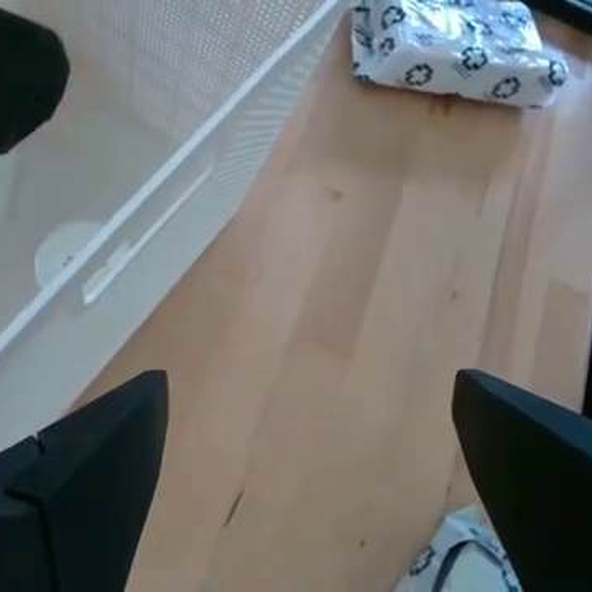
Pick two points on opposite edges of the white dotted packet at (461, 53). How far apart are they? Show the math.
Actual size ≈ 16.7 cm
Endpoints: (354, 53), (553, 53)
Size in pixels = 553 − 354 = 199 px
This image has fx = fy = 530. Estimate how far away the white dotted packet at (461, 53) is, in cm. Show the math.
Depth = focal length × actual size / size in pixels = 530 × 16.7 / 199 = 44.5 cm
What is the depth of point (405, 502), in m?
0.354
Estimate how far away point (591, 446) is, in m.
0.070
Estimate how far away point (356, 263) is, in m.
0.406
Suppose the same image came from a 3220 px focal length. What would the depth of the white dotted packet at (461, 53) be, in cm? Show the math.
Depth = focal length × actual size / size in pixels = 3220 × 16.7 / 199 = 270.2 cm
